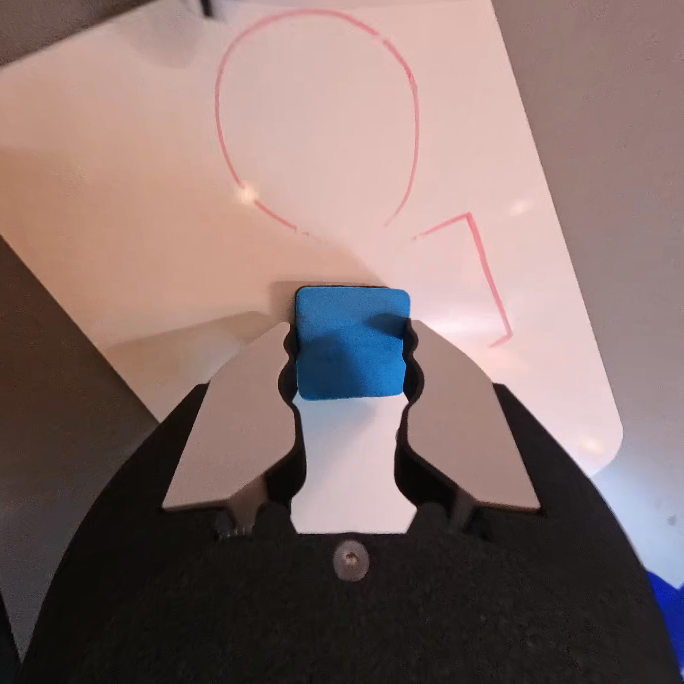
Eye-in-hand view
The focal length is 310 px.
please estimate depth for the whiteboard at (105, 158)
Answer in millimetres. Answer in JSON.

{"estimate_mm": 126}

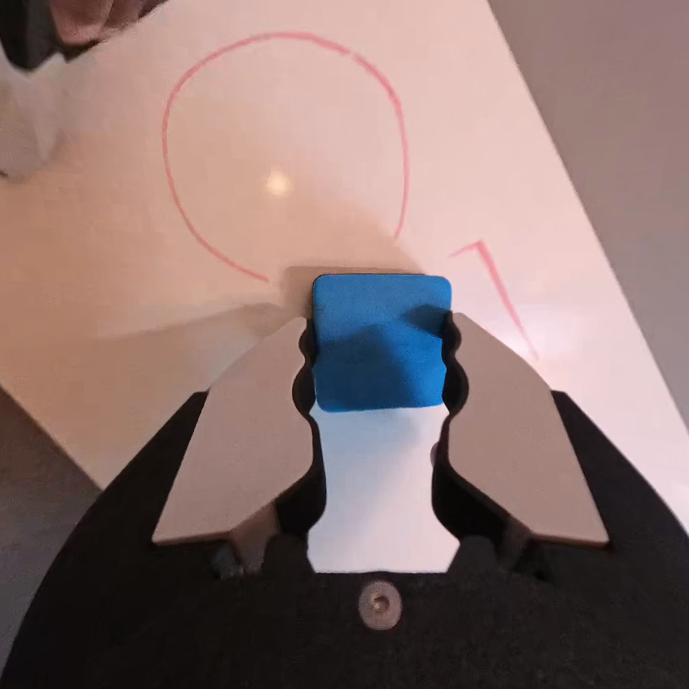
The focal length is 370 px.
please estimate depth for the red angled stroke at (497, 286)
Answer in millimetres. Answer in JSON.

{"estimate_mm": 155}

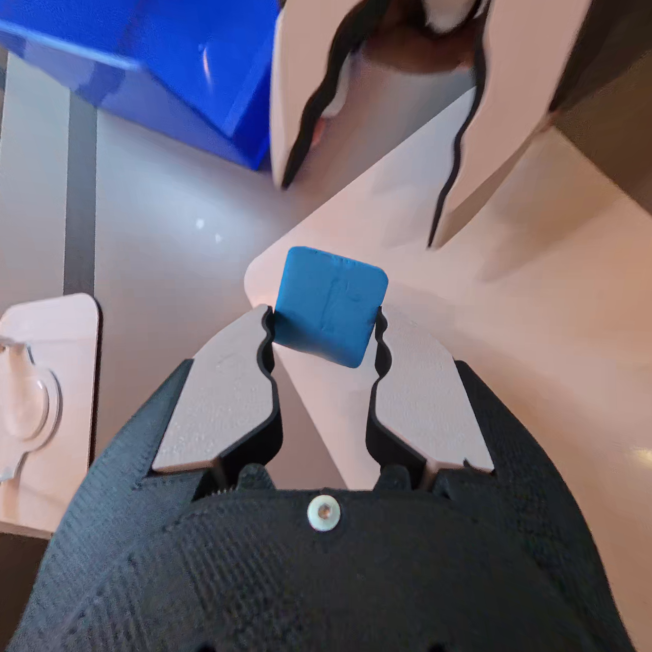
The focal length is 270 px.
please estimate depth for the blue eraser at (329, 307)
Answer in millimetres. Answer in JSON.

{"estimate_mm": 129}

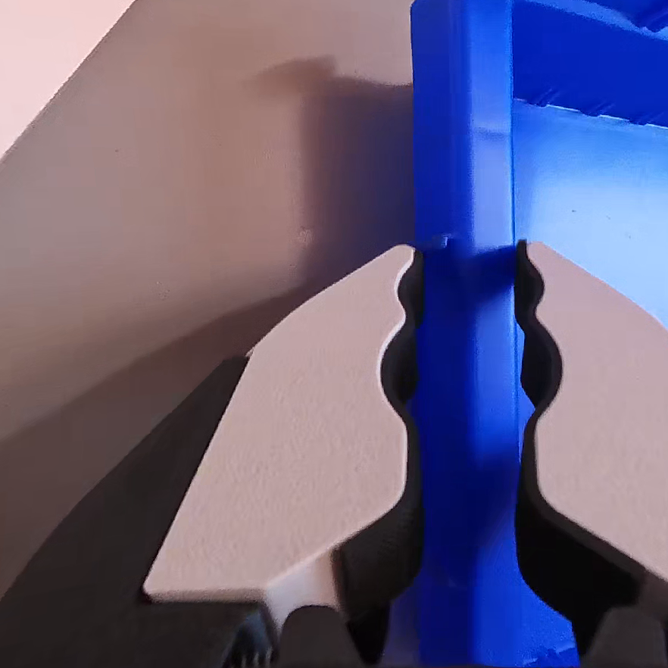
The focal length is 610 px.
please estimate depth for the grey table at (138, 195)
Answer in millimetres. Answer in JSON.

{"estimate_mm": 160}

